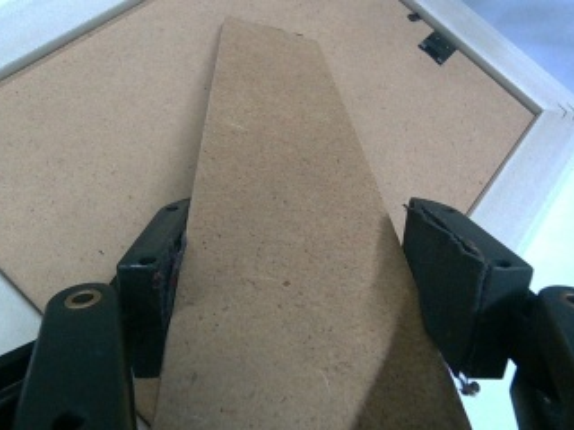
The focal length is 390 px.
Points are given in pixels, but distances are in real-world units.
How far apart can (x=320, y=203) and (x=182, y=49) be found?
0.10m

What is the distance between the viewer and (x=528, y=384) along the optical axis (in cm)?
6.6

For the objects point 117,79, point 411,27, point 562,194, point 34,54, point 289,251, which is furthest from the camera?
point 411,27

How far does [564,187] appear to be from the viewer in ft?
0.64

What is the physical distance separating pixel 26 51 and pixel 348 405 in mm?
180

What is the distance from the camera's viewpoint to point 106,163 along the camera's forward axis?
0.12 meters

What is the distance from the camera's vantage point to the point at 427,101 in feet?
0.67

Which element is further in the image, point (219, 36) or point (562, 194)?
point (562, 194)

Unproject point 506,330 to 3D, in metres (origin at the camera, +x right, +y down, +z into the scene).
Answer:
(0.036, 0.019, 0.066)

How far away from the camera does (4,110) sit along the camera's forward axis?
0.481ft

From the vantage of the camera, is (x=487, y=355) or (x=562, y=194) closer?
(x=487, y=355)

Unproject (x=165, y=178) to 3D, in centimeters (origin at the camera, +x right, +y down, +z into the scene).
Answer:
(-3.8, -1.2, 12.2)

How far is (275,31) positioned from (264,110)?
0.07 meters

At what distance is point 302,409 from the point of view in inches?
2.43

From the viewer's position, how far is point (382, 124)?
0.17m

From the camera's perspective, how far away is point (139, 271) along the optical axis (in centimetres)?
6.2

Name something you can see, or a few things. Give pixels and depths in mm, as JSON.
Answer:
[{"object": "stand", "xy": [293, 251], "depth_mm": 81}]

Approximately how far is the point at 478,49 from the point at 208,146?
0.629ft
